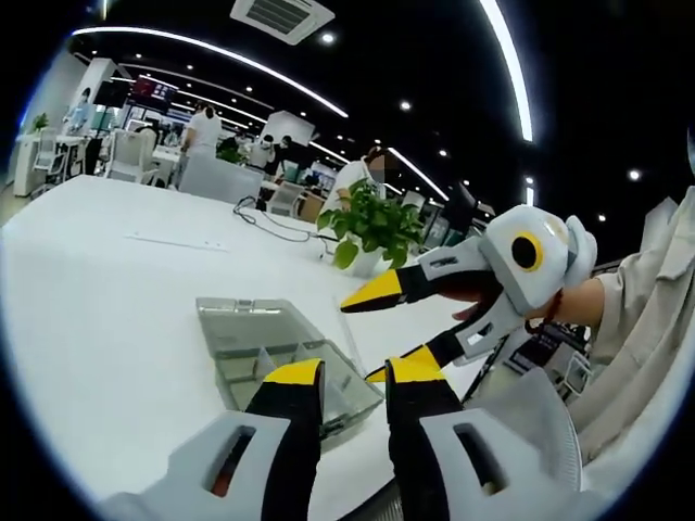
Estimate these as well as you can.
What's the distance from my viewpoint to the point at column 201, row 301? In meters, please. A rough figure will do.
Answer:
0.26
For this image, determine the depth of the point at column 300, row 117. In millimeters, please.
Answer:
4858
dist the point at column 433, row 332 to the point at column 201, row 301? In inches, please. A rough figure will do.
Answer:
21
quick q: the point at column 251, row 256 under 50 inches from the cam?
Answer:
yes
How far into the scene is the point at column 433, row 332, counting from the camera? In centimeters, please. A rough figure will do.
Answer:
57
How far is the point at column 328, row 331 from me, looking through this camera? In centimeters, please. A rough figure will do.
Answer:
40
